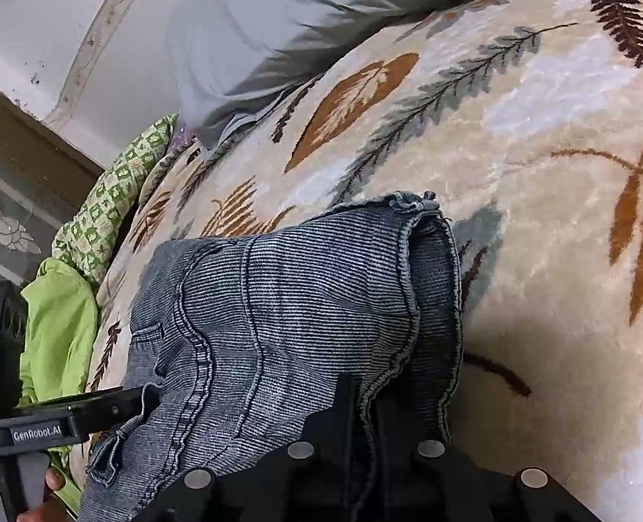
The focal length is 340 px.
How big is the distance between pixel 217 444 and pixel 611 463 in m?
0.154

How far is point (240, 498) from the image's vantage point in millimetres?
62

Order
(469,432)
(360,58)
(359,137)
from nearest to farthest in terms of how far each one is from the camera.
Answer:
(469,432)
(359,137)
(360,58)

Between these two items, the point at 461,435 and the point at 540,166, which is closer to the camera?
the point at 461,435

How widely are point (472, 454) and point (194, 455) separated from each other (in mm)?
124

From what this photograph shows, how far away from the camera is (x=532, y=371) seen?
89mm

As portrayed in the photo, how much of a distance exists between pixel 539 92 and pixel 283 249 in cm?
17.3

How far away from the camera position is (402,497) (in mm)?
59

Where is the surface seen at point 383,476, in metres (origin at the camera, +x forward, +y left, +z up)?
(0.065, -0.013, -0.049)

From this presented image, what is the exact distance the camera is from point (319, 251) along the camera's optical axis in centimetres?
12.8

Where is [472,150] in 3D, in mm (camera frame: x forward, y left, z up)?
(164, -79, 62)

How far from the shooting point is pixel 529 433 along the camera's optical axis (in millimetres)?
79

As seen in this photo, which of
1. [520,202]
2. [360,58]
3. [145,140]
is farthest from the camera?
[145,140]

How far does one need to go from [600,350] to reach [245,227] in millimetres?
282

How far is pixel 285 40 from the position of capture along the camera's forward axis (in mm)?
380

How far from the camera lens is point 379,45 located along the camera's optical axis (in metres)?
0.354

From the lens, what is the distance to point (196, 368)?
159 millimetres

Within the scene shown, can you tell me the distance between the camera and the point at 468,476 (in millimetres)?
58

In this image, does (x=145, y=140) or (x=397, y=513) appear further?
(x=145, y=140)

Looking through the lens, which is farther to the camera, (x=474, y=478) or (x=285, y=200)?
(x=285, y=200)

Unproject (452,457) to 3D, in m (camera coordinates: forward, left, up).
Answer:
(0.066, -0.030, -0.046)

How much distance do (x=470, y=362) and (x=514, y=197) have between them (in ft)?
0.249

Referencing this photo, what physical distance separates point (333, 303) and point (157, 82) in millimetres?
1083
